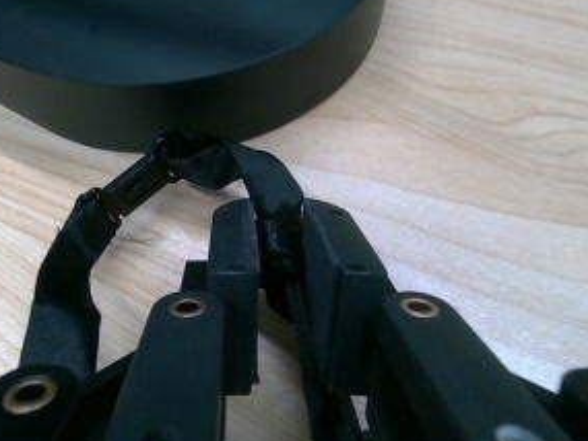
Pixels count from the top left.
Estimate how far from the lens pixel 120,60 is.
15.2 centimetres
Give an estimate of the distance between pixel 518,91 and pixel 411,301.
10.8 centimetres
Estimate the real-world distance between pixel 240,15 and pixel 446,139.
8.6 centimetres
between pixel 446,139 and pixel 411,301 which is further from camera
Pixel 446,139
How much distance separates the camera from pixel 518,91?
15.2 centimetres
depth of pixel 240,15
16.4 centimetres
